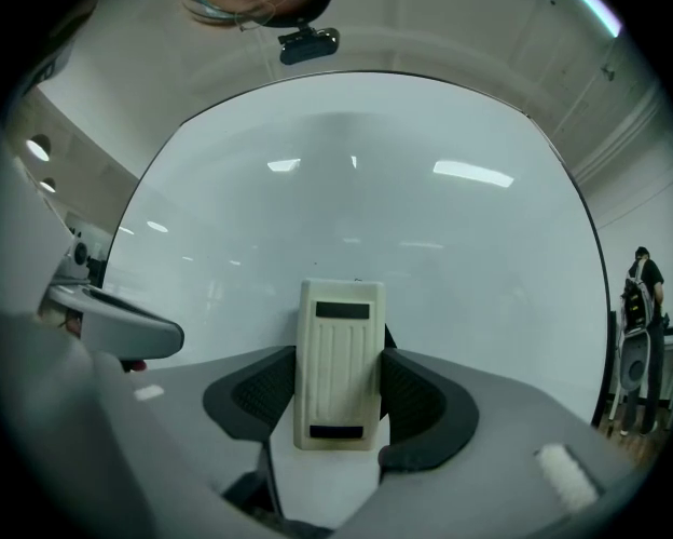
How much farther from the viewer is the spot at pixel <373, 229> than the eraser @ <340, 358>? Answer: 6.4 cm behind.
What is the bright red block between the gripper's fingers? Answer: The block is cream, not red.
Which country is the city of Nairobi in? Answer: Nairobi is in Kenya.
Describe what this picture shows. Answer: A wide-angle view shows a gripper with dark finger pads holding a pale ridged block in front of a large, shiny white board, with a person standing off to the right.
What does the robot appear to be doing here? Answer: It seems to be wiping a whiteboard with an eraser-like block held in its gripper.
